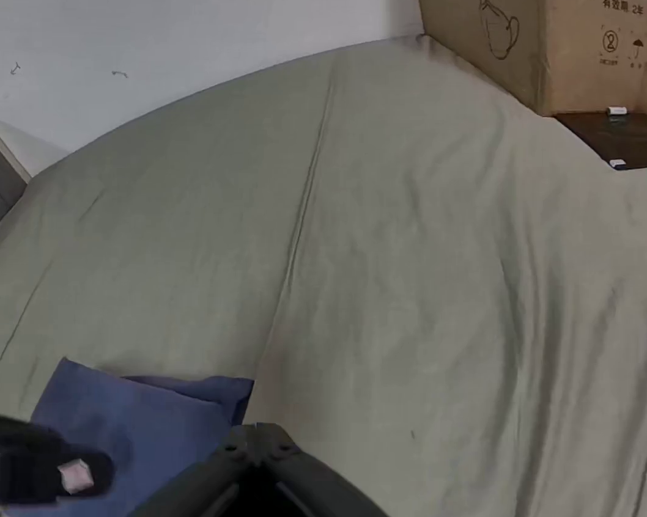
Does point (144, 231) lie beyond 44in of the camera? No
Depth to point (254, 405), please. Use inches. Approximately 10.8in.
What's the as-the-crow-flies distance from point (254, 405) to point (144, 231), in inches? Around 13.8in.
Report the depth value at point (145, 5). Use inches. Its depth is about 28.9in.
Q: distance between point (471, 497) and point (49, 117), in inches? They're about 56.3in apart.
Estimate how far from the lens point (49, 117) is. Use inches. Depth: 35.1in.
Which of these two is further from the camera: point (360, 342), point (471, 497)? Point (360, 342) is further.
